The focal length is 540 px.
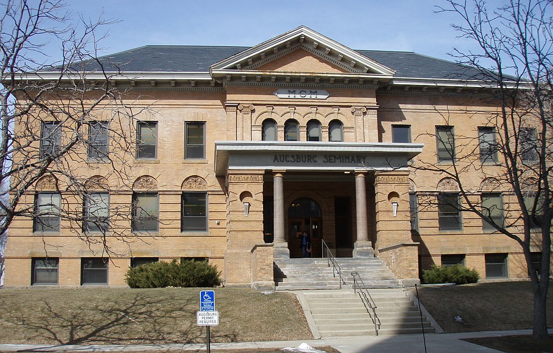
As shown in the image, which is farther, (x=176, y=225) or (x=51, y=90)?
(x=176, y=225)

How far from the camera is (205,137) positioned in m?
29.1

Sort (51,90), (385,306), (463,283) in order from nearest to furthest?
(51,90), (385,306), (463,283)

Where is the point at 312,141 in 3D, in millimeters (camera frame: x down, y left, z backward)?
(-1598, -1685, -25094)

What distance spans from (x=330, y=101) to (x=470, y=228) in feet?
33.9

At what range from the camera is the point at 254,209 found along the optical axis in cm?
2441

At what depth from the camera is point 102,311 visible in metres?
17.3

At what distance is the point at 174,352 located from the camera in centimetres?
1409

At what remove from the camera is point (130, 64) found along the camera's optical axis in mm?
31062

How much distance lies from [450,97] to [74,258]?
22.0 meters

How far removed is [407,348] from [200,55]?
24.4m

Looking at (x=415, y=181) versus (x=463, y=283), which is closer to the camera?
(x=463, y=283)

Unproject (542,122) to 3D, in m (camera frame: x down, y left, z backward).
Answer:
(-1.45, -7.22, -14.74)

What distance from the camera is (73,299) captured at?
18281mm

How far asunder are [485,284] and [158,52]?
77.4 feet

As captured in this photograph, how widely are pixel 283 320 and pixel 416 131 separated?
16.6 metres

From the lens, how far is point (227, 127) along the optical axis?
27.8 metres

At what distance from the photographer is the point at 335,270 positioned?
2325cm

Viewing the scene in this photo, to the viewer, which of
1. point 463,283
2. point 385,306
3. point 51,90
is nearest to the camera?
point 51,90

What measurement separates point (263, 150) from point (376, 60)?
1457 centimetres

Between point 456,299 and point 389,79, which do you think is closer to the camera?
point 456,299

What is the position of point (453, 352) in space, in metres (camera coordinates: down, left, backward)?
(4.53, -4.56, -13.96)

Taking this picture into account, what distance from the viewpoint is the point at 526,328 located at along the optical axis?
18.3 meters
